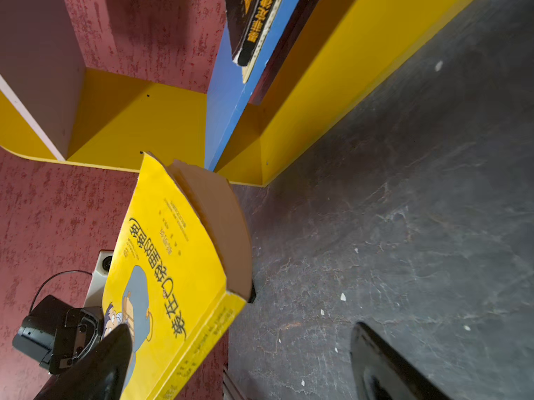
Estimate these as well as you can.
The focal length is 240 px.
> Of the two sideways gaps around the yellow cartoon book at column 179, row 283, is the gap to the left border the smaller one?
A. no
B. yes
B
> If this photo were flipped upside down, would the black book at column 251, row 27 appear below the yellow cartoon book at column 179, row 283?
A. yes
B. no
A
